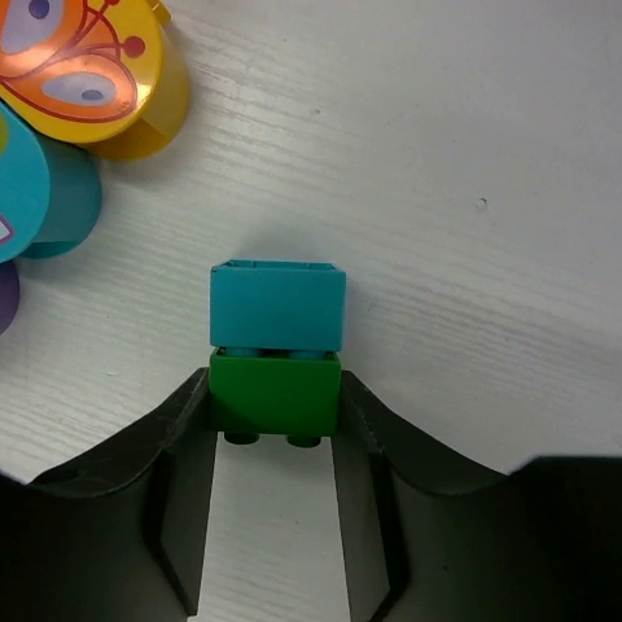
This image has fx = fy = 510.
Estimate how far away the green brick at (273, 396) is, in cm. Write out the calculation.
Real size ≈ 2.0 cm
Opposite edges: (272, 433), (276, 355)
Size in the image = sqrt((276 - 272)^2 + (433 - 355)^2) = 78 px
Depth = focal length * real size / size in the image = 510 * 2.0 / 78 = 13.1 cm
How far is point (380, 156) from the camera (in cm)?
14.2
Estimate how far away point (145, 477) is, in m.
0.07
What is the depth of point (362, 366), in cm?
15.1
